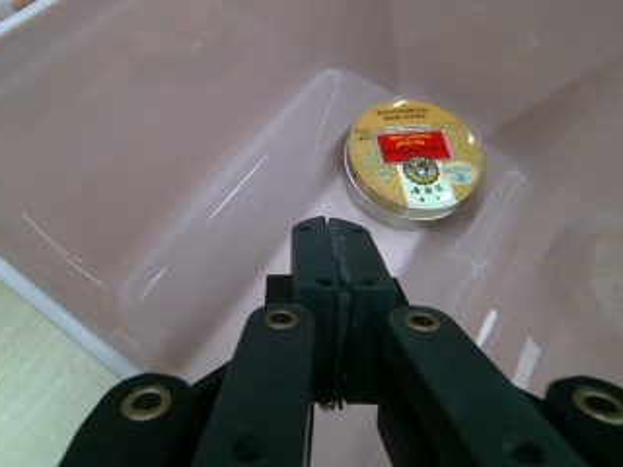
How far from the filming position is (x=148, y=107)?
0.154 meters

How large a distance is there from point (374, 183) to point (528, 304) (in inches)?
3.91

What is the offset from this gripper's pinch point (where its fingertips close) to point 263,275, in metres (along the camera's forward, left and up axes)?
(0.095, 0.028, -0.013)

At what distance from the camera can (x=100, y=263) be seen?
7.62 inches

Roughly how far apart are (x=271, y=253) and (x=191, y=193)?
55mm

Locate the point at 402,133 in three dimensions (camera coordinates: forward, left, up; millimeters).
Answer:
(226, -47, 53)

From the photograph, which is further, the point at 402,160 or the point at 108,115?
the point at 402,160

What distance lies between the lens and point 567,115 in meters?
0.213

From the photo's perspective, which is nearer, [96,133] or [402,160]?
[96,133]

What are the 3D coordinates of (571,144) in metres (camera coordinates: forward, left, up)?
(0.221, -0.133, 0.045)

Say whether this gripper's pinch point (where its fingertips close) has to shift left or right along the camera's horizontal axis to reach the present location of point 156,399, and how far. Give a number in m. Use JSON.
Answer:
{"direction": "left", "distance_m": 0.026}

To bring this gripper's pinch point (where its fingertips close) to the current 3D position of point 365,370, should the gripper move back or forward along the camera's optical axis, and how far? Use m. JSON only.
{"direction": "back", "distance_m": 0.030}

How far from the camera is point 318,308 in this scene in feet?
0.277

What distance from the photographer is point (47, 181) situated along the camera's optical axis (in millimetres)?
129

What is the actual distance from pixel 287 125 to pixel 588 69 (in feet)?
0.494

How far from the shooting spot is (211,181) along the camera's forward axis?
229 millimetres

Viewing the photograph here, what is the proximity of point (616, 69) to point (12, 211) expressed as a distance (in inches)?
9.33

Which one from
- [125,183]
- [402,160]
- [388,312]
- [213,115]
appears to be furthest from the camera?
[402,160]

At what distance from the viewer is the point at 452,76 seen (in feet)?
0.769

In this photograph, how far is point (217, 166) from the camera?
0.233 m

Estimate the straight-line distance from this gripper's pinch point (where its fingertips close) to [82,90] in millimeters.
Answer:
89

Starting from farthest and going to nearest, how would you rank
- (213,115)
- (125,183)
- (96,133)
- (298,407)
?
(213,115), (125,183), (96,133), (298,407)

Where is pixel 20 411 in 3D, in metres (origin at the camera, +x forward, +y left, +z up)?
(0.170, 0.122, -0.075)

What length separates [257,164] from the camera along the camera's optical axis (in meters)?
0.238

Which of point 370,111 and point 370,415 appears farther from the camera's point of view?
point 370,111

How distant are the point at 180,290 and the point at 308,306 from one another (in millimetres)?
133

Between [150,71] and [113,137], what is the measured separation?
27 millimetres
